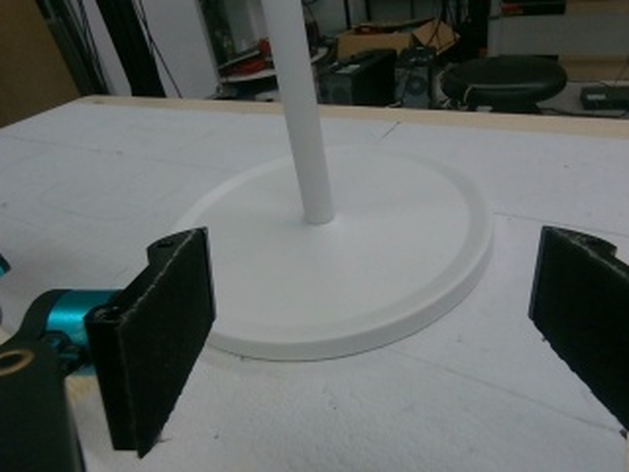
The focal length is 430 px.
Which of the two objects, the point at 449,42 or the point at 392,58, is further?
the point at 449,42

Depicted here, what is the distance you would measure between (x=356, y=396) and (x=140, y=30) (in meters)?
1.55

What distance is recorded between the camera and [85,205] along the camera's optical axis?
375mm

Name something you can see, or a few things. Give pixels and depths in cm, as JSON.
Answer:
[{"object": "stand", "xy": [305, 109], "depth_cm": 23.0}]

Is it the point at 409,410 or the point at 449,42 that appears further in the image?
the point at 449,42

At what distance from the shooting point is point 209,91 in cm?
272.2

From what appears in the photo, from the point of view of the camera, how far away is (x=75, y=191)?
1.333 feet

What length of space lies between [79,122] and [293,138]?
19.60 inches

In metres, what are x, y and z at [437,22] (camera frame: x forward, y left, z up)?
(2.389, -0.697, 1.210)

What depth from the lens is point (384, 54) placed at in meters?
1.89

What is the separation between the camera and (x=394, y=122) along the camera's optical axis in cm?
41.2

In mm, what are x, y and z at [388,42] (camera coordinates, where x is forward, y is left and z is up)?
(2351, -410, 1075)

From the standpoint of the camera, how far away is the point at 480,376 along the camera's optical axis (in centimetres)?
17.3

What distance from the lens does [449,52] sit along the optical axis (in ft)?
8.02

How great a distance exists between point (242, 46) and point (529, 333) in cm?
337.3

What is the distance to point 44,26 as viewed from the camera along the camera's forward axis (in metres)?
1.84

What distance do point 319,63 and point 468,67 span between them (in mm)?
2084

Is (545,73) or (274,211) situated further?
(545,73)
